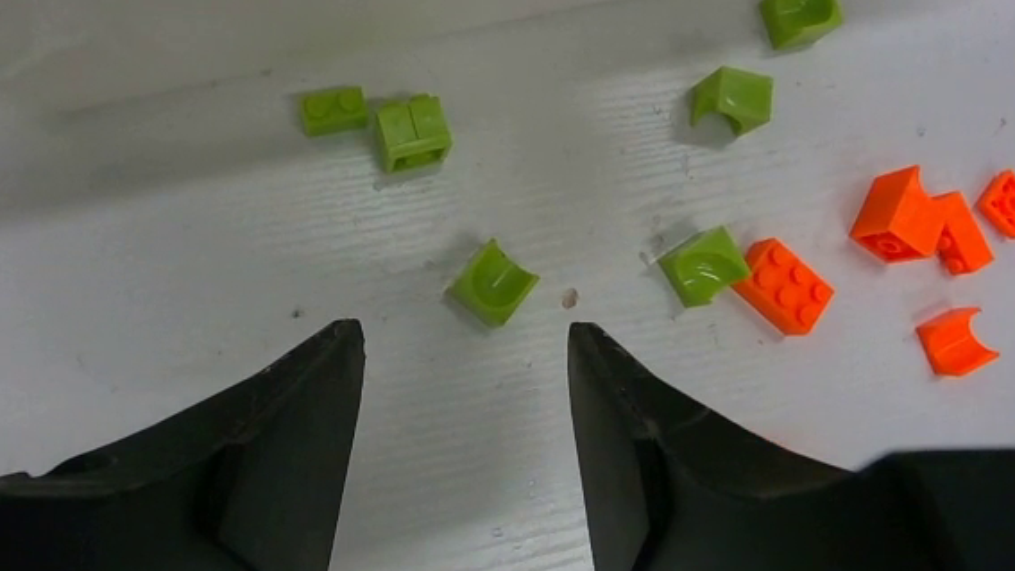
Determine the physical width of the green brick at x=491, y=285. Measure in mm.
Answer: 16mm
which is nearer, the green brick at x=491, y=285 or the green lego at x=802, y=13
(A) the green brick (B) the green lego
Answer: (A)
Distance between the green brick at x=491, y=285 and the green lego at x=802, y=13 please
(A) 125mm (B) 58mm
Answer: (A)
